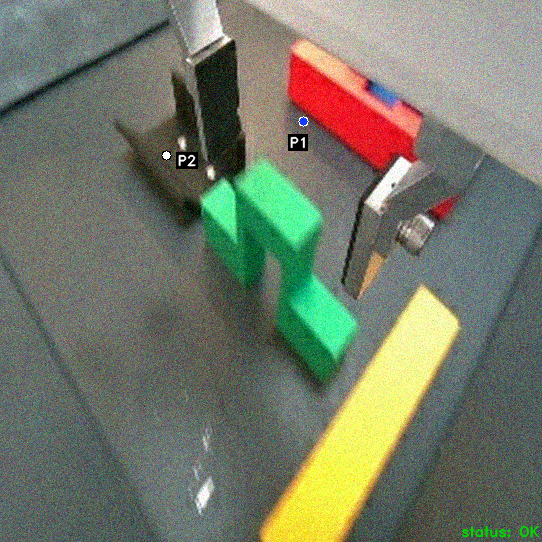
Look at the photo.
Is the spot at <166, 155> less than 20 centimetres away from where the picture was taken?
no
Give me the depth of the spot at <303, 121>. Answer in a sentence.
The camera is 43.2 centimetres from the spot at <303, 121>.
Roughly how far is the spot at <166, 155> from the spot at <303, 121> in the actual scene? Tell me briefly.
Estimated: 17.9 centimetres.
